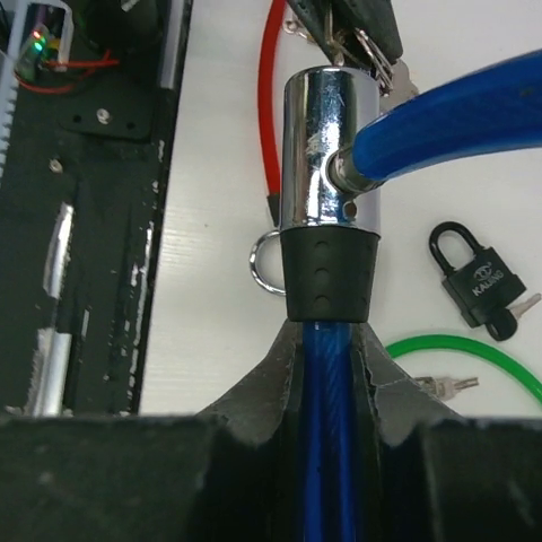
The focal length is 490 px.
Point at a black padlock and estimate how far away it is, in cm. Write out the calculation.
Position in the image: (483, 285)
Edge pixels: (432, 232), (516, 326)
Span in pixels = √((516 − 432)² + (326 − 232)²) = 126 px
True span ≈ 11.0 cm
Depth = focal length × true span / span in pixels = 490 × 11.0 / 126 = 42.8 cm
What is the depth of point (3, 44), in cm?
38.6
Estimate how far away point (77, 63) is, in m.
0.381
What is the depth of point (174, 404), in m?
0.365
